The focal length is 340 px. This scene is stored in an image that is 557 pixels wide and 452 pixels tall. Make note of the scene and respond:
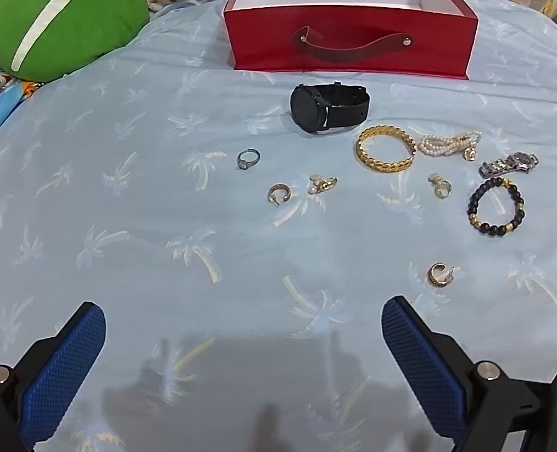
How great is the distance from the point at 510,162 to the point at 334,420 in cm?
28.2

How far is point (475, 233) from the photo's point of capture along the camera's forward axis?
0.781 feet

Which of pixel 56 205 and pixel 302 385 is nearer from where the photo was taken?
pixel 302 385

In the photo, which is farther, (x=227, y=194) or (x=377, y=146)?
(x=377, y=146)

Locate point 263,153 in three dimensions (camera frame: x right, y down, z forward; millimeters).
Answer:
(-13, -67, 310)

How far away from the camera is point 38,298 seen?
0.23 m

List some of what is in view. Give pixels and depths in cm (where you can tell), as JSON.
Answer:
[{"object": "silver watch", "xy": [511, 163], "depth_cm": 27.5}, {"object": "open red box", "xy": [350, 35], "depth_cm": 35.5}, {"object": "black bead bracelet", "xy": [494, 209]}, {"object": "pearl bracelet", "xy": [450, 143]}, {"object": "green round cushion", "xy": [62, 12], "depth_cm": 44.6}, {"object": "light blue bedsheet", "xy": [142, 241], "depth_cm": 25.8}]

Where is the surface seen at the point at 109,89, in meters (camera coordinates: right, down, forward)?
(-0.251, -0.205, 0.432)

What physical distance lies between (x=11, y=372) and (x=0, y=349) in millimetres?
223

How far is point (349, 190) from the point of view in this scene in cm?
27.5

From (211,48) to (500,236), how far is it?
47.0 centimetres

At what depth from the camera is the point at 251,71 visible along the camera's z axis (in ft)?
1.25

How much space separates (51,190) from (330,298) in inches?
11.94

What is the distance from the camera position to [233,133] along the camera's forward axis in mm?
332

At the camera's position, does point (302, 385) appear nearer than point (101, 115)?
Yes

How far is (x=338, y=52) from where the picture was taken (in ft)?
1.12

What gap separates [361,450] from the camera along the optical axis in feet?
0.52

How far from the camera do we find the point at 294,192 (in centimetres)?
27.8
